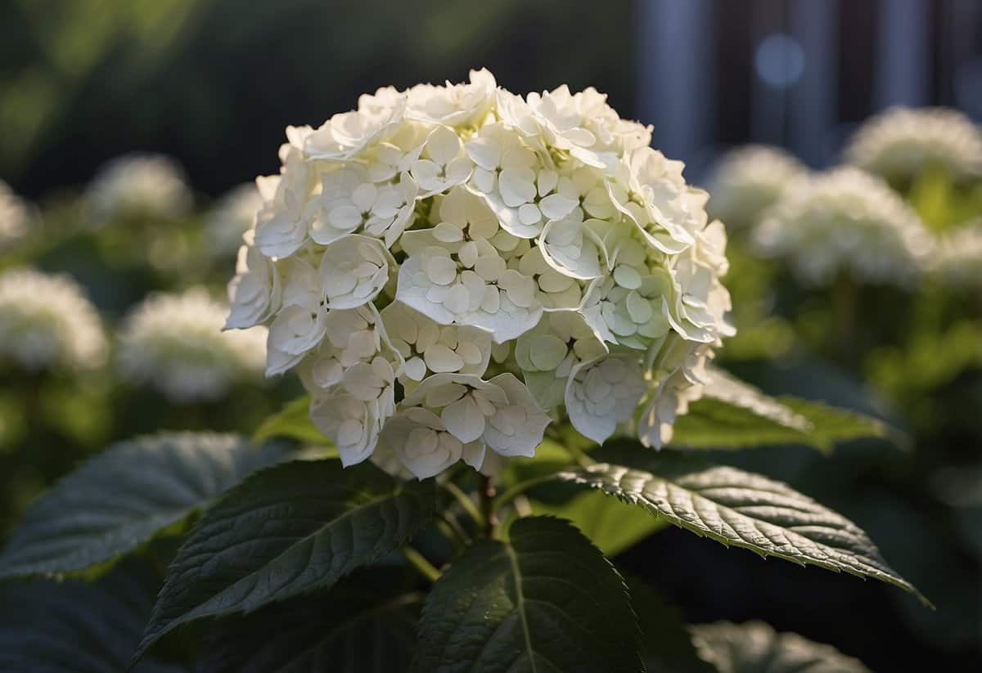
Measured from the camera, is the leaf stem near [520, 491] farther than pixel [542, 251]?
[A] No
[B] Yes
[B]
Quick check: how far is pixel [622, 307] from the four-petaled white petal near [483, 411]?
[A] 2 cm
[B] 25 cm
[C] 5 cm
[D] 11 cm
[C]
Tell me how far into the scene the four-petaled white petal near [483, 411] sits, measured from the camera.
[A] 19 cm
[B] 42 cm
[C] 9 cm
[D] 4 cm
[B]
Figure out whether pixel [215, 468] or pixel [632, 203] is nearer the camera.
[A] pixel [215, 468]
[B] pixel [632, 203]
[B]
